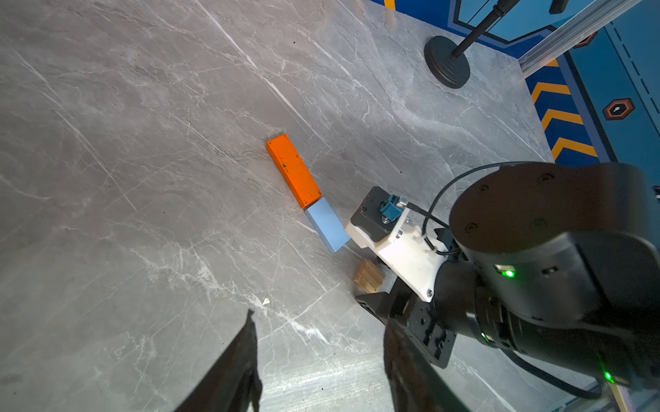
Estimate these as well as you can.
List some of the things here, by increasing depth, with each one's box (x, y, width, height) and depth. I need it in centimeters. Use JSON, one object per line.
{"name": "light blue block", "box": [305, 197, 45, 56], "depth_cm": 28.6}
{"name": "orange rectangular block", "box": [266, 134, 56, 75], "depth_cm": 28.7}
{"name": "black round-base stand", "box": [424, 36, 46, 53], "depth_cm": 48.0}

